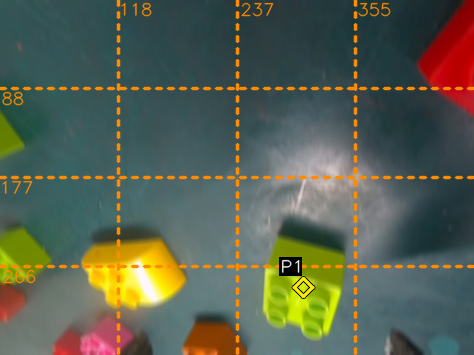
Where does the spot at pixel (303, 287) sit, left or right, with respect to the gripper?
right
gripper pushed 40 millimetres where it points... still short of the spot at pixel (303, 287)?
no
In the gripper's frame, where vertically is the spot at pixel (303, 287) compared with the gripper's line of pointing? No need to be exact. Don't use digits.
up: eleven millimetres
